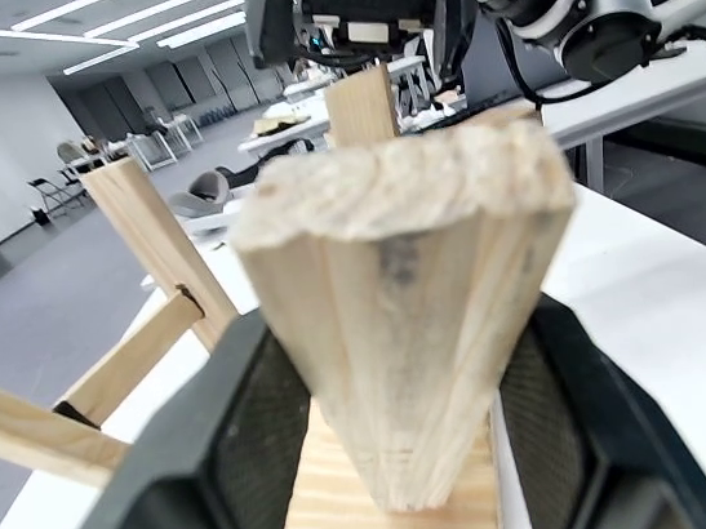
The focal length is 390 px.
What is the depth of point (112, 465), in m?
0.188
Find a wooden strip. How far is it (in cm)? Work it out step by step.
Pixel: (116, 376)
Edge pixels: (120, 343), (148, 372)
Size in pixels = sqrt((148 - 120)^2 + (372 - 343)^2) = 40 px
Actual size ≈ 2.2 cm
Depth = focal length * actual size / size in pixels = 390 * 2.2 / 40 = 21.5 cm
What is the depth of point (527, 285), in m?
0.060
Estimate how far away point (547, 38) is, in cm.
31.1
